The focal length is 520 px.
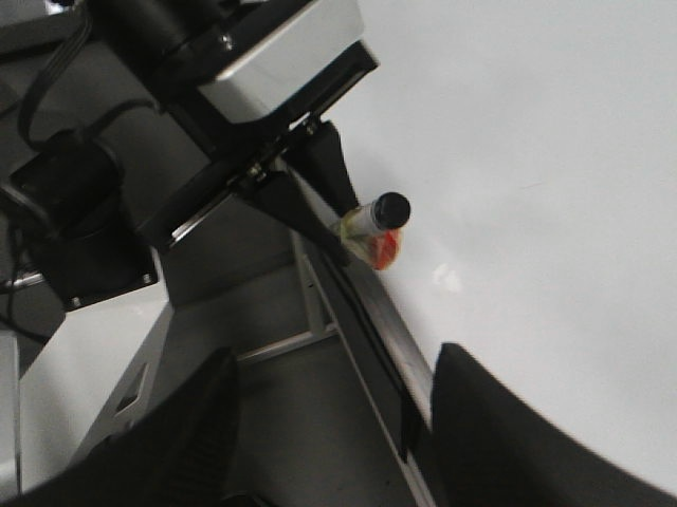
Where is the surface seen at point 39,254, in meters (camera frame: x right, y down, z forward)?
(-0.244, 0.009, 0.421)

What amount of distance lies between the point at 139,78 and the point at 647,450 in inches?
11.65

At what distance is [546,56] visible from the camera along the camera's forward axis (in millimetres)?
355

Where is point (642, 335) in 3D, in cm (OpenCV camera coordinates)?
(15.1, 4.7, 26.4)

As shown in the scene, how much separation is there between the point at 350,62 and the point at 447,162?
0.137 m

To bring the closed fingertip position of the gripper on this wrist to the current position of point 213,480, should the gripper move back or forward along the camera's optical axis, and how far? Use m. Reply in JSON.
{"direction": "back", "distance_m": 0.029}

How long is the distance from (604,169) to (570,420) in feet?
0.471

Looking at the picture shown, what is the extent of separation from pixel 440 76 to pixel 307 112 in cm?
19.1

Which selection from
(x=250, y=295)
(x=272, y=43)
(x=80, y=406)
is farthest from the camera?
(x=250, y=295)

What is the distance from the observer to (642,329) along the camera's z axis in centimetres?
26.5

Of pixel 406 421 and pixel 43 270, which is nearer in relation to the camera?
pixel 406 421

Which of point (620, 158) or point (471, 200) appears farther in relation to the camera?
point (471, 200)

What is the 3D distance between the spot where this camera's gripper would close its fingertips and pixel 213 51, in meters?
0.138

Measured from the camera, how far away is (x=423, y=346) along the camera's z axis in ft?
1.091

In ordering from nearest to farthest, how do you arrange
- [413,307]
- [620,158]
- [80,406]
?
1. [620,158]
2. [413,307]
3. [80,406]

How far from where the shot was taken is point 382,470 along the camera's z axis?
1.001 m

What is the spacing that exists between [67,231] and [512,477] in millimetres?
415

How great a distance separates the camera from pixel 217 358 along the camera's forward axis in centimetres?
10.3

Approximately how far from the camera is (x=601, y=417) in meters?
0.263

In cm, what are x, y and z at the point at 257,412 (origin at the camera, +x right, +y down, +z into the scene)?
(-19.1, 38.3, 116.9)

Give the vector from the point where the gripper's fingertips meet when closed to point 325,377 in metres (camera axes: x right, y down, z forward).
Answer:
(-0.039, 0.267, 1.025)

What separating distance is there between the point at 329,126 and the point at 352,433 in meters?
0.910

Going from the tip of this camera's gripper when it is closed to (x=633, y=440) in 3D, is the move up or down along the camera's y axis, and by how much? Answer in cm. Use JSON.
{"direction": "down", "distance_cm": 6.4}

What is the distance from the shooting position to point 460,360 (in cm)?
10.3

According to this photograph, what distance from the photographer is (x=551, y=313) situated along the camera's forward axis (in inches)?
11.64

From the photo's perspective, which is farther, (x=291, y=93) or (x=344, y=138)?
(x=344, y=138)

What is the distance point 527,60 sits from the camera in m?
0.363
